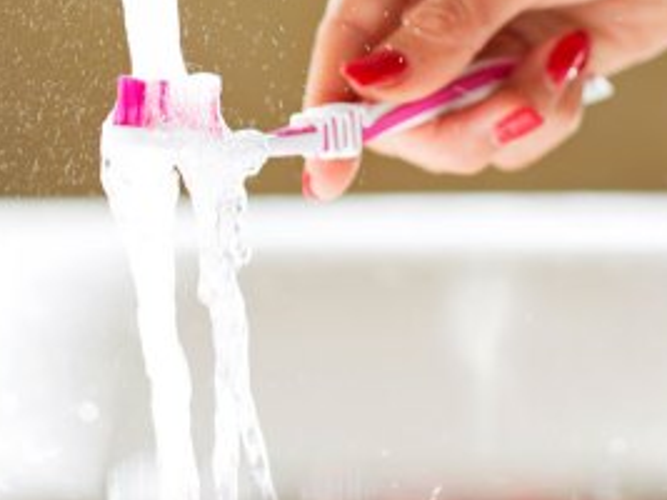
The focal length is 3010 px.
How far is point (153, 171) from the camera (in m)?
0.886
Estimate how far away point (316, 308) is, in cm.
108.1
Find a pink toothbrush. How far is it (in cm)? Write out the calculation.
Pixel: (326, 118)
Opposite edges: (111, 123), (610, 93)
Apparent size = √((610 − 111)² + (123 − 93)²) = 500 px
Real size ≈ 15.5 cm
Depth = focal length × real size ÷ apparent size = 3010 × 15.5 ÷ 500 = 93.3 cm
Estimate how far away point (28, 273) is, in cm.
108.9
